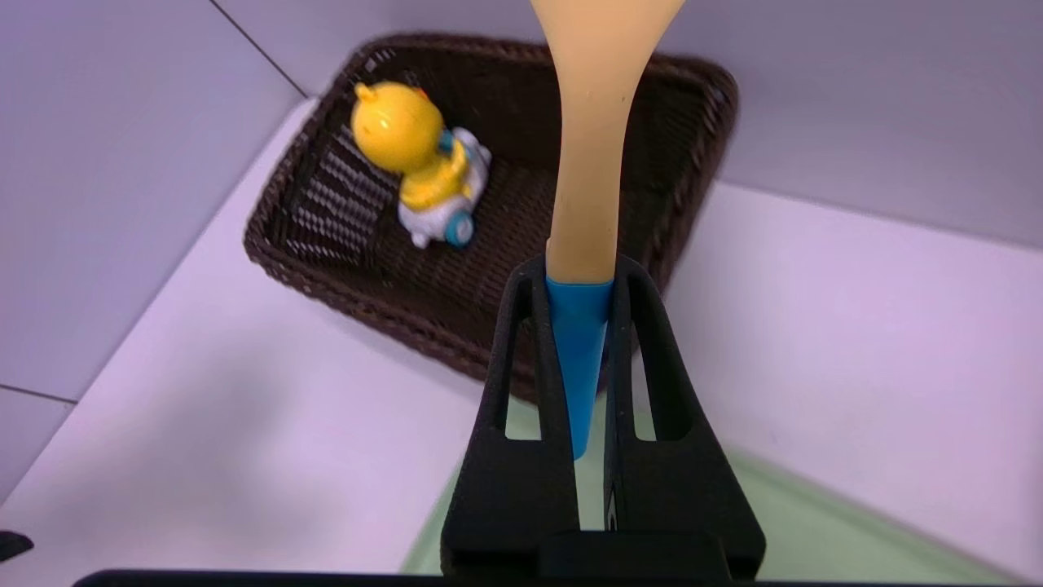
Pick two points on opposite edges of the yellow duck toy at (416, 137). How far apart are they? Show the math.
Physical span ≈ 12.3 cm
Edges: (385, 81), (472, 235)
Span in pixels = √((472 − 385)² + (235 − 81)²) = 177 px
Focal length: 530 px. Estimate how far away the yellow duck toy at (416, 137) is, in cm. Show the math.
Distance = focal length × physical span / span in pixels = 530 × 12.3 / 177 = 36.8 cm
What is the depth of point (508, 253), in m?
0.393
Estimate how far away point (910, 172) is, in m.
0.274
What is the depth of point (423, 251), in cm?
42.5
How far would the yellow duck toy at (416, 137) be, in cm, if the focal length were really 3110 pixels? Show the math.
Distance = focal length × physical span / span in pixels = 3110 × 12.3 / 177 = 216.1 cm
